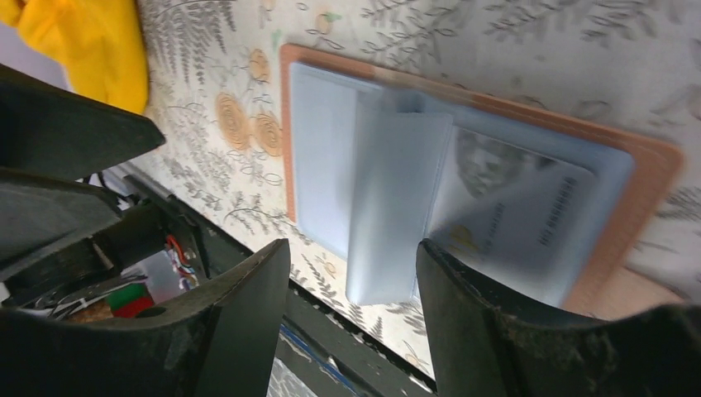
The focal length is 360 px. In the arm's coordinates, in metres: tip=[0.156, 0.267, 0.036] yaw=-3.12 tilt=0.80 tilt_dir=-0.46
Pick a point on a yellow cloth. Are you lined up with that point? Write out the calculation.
Yellow cloth: at (83, 32)
Going straight down, the gripper lands at: (366, 236)
Error right in the picture ≈ -0.325 m
Error up in the picture ≈ 0.063 m
Picture right, in the arm's axes = (cos(yaw), sin(yaw)) = (cos(-3.12), sin(-3.12)) = (-1.000, -0.022)
Picture up, in the arm's axes = (-sin(yaw), cos(yaw)) = (0.022, -1.000)
Move = error right × picture right + error up × picture up = -0.325 × (-1.000, -0.022) + 0.063 × (0.022, -1.000) = (0.326, -0.056) m
Goal = tip + move = (0.156, 0.267) + (0.326, -0.056) = (0.482, 0.211) m
Length of the move = √(0.326² + (-0.056)²) = 0.331 m
Lined up (within 0.02 m)? 0.331 ≥ 0.02, so no
